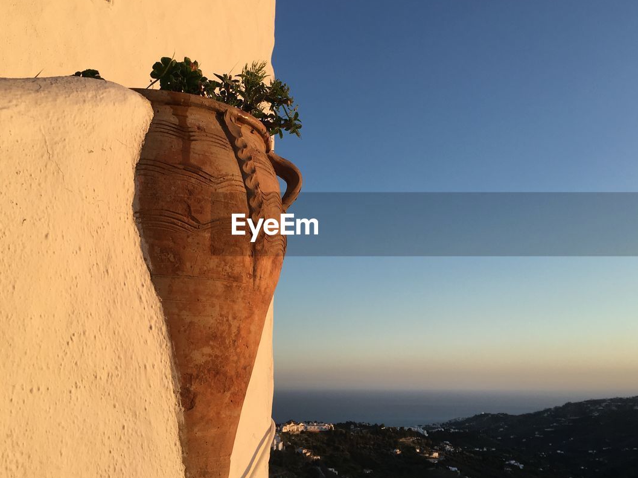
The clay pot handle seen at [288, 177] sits 156.8 centimetres from the camera.
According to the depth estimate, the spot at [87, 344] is 110.7 centimetres from the camera.
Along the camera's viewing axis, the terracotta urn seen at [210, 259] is 119.7 centimetres out.
